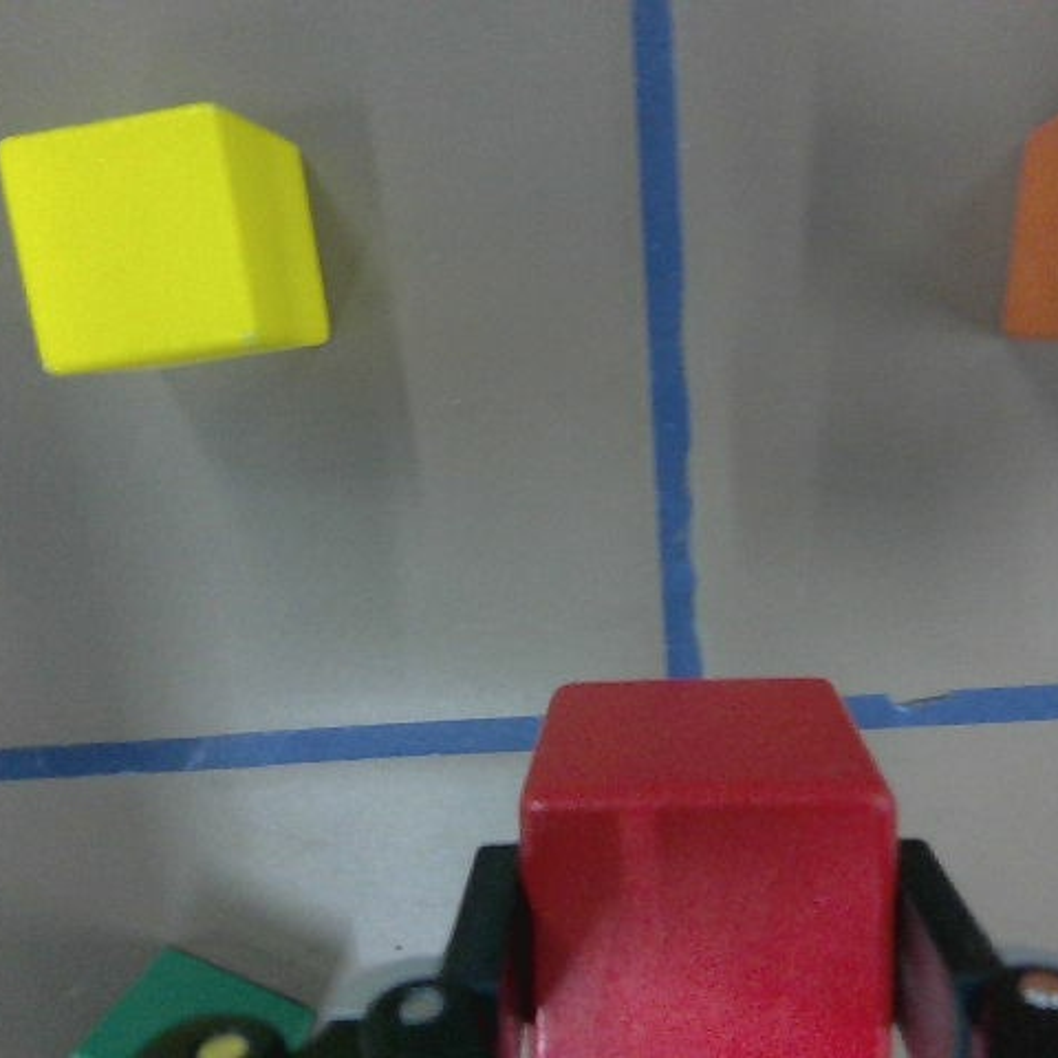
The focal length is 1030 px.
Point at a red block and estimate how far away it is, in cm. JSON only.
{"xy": [710, 851], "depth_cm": 13.3}
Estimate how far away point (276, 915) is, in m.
0.296
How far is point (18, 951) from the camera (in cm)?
30.3
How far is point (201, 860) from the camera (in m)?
0.294
